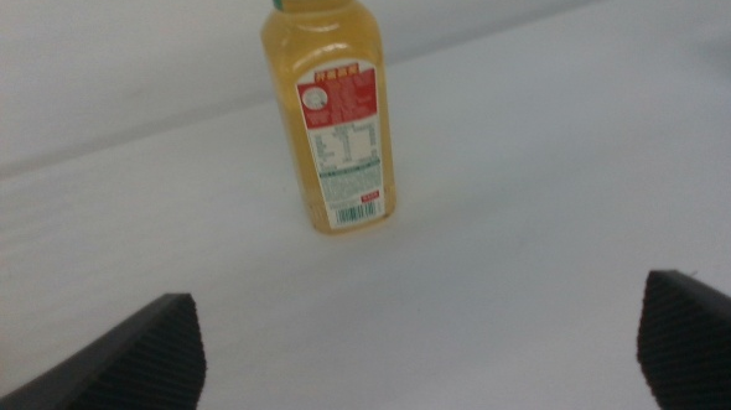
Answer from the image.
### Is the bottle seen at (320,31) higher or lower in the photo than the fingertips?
higher

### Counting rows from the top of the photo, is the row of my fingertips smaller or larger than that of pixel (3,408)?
smaller

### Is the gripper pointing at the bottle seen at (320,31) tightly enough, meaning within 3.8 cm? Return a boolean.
false

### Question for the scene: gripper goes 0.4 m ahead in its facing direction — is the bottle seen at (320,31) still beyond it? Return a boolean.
false

